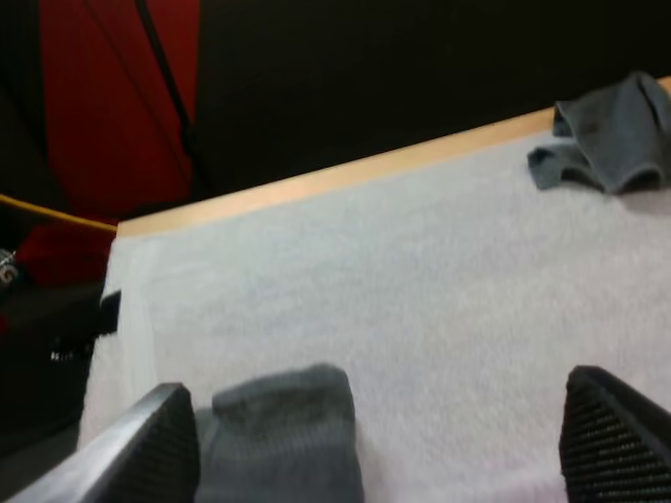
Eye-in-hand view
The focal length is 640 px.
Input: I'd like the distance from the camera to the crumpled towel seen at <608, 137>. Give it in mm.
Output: 714 mm.
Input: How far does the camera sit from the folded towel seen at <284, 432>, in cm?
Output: 48.9 cm.
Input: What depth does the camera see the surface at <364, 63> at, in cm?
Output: 130.6 cm.
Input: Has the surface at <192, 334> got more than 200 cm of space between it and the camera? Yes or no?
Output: No.
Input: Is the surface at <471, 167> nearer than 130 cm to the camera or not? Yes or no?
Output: Yes.
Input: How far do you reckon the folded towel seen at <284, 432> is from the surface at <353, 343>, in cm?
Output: 13.3 cm.
